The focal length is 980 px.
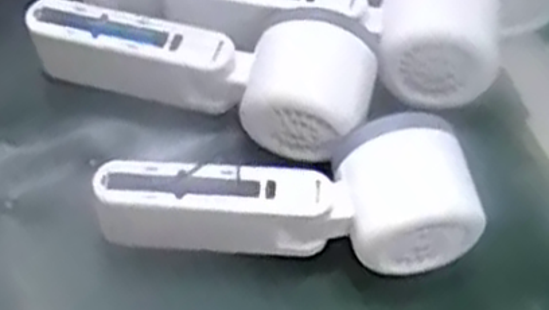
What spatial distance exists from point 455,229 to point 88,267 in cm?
16.2

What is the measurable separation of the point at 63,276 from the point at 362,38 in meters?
0.179

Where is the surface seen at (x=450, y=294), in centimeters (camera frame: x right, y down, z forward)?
(8.0, 6.3, 44.8)

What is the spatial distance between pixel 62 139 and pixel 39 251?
0.062 m

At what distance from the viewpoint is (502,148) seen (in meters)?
0.486

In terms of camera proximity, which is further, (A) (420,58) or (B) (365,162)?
(A) (420,58)

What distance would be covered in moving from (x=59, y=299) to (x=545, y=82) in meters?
0.265

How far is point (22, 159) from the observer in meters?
0.455

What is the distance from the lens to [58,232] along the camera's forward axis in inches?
17.18

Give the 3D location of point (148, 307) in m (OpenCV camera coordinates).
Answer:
(-0.055, 0.067, 0.425)

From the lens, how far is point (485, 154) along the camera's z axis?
0.483 meters

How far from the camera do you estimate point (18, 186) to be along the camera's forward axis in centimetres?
43.9

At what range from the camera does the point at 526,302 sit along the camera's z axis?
0.450 metres

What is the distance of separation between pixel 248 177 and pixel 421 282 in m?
0.097

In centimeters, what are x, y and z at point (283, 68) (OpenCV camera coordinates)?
(0.4, -3.9, 43.9)

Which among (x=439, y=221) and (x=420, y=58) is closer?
(x=439, y=221)

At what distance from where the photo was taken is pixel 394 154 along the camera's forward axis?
42.1cm

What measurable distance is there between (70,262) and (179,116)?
90 mm

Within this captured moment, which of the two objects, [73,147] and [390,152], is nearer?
[390,152]

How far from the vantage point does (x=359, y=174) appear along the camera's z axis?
0.429 m

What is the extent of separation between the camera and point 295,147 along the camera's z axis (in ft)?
1.498
